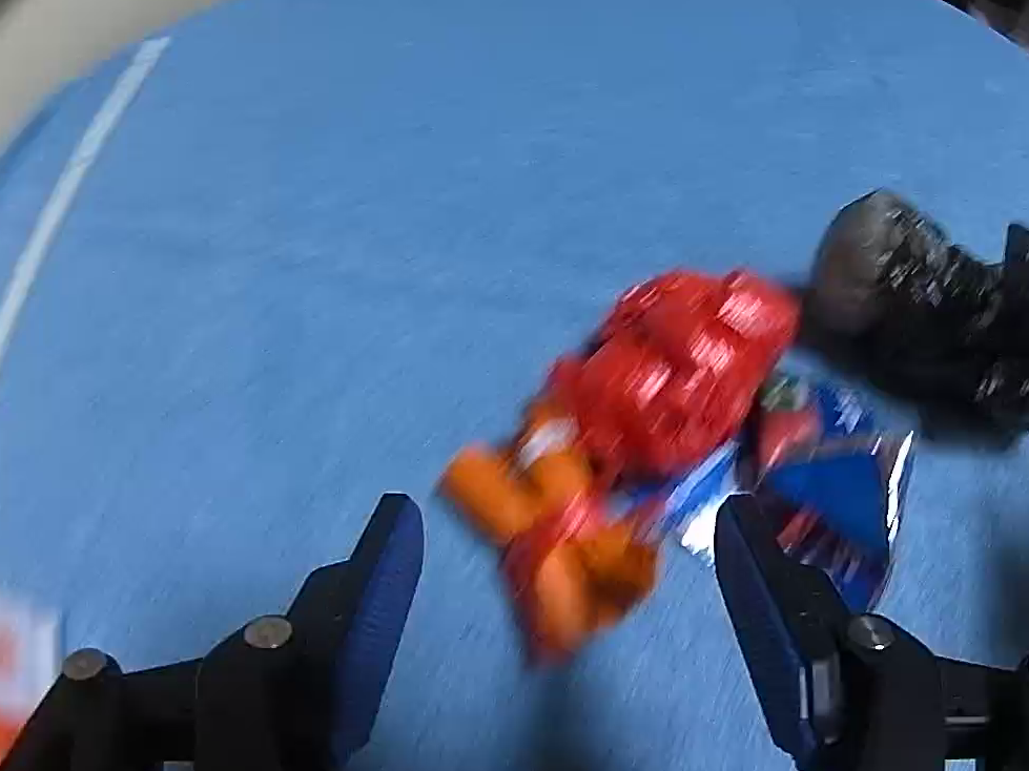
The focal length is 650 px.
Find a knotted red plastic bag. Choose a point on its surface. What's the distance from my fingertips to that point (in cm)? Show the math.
Where the fingertips would meet: at (562, 512), depth: about 13.1 cm
Knotted red plastic bag: at (683, 350), depth: about 17.9 cm
Ahead = object depth - fingertip depth = 17.9 - 13.1 = 4.8 cm
Right of the fingertips: about 3.4 cm
Down from the fingertips: about -3.3 cm
Total distance = sqrt(ahead^2 + right^2 + down^2) = sqrt(4.8^2 + 3.4^2 + (-3.3)^2) = 6.7 cm
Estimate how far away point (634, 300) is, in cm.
19.1
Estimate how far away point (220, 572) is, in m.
0.185
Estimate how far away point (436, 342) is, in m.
0.236
